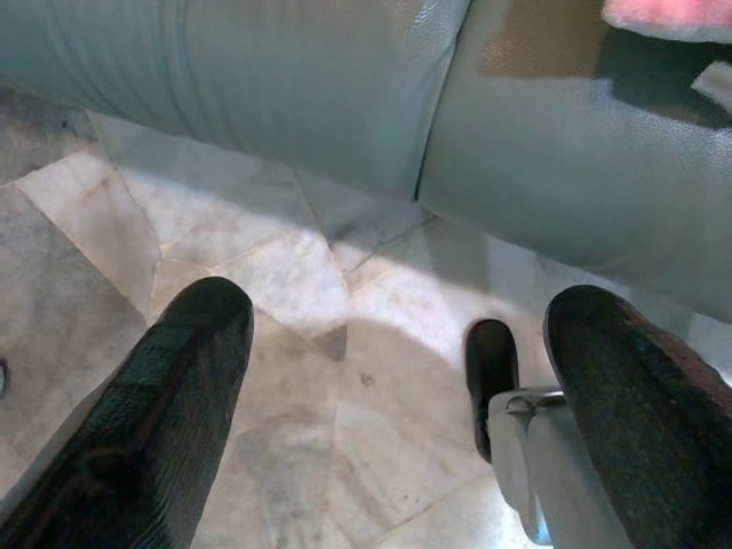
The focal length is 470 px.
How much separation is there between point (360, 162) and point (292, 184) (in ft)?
1.362

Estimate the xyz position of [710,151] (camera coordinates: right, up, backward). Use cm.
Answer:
(16.9, 6.0, -22.8)

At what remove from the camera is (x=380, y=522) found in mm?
662

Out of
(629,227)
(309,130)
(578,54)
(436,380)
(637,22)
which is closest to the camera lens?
(637,22)

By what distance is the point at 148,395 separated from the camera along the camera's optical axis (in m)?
0.062

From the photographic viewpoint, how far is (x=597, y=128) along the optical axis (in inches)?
9.35

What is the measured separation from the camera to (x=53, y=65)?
1.110 ft

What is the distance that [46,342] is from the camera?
0.754 metres

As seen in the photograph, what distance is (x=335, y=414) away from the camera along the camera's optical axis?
676 mm

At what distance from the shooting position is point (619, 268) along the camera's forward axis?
0.954 ft

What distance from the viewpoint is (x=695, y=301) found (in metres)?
0.290

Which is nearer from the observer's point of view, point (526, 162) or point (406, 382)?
point (526, 162)

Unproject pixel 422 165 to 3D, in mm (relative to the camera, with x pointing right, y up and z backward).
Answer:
(34, 66, -284)

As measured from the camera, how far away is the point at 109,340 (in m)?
0.739

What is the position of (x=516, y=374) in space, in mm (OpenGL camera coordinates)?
(201, -136, -630)

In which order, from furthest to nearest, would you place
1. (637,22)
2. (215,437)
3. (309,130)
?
(309,130) → (637,22) → (215,437)

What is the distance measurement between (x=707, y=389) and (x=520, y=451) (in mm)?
319

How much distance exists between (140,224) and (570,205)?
66.9 cm

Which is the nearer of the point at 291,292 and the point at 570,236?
the point at 570,236

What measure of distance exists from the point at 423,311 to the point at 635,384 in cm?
59.6

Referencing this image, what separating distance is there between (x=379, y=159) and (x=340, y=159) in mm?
29

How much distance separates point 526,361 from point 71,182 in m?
0.755

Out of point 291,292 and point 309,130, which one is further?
point 291,292
